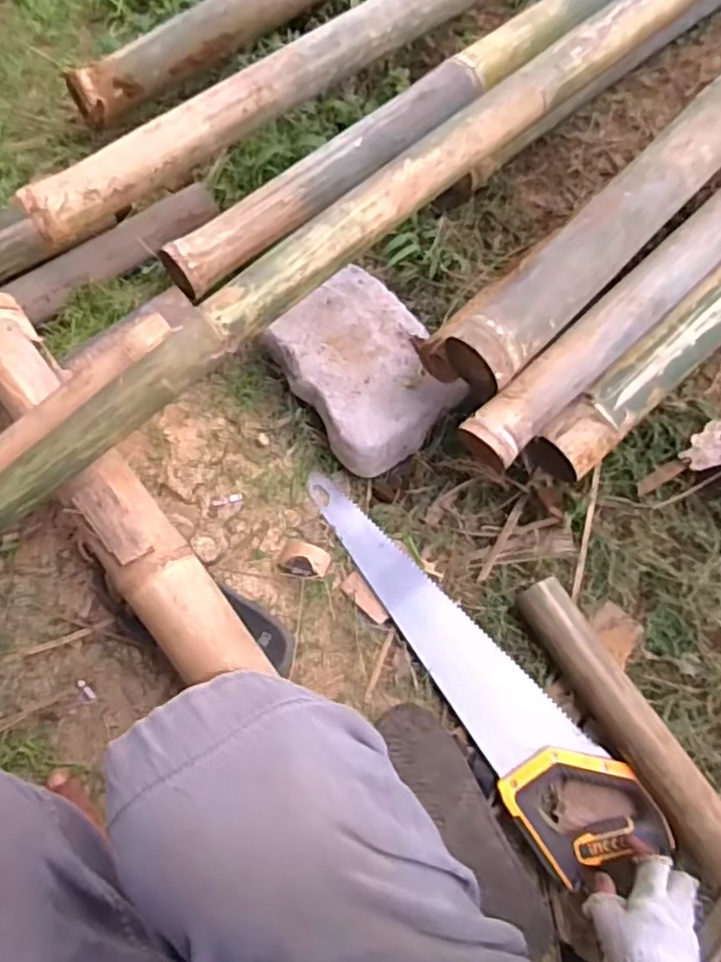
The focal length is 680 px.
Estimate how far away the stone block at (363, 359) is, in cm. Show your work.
Edge pixels: (306, 296), (416, 451)
True span ≈ 25.5 cm
Apparent span = √((416 - 306)² + (451 - 296)²) = 190 px
Distance = focal length · true span / apparent span = 680 · 25.5 / 190 = 91.3 cm
